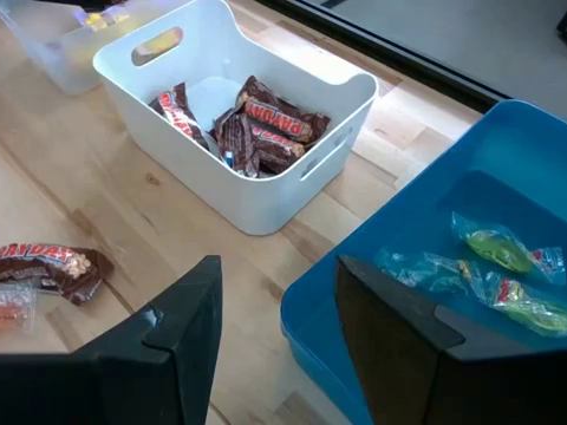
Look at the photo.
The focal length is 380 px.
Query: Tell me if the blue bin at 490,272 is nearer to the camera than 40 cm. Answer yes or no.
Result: Yes.
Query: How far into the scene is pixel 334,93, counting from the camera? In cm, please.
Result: 31.8 cm.
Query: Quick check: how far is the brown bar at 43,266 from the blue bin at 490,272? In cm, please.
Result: 31.5 cm.
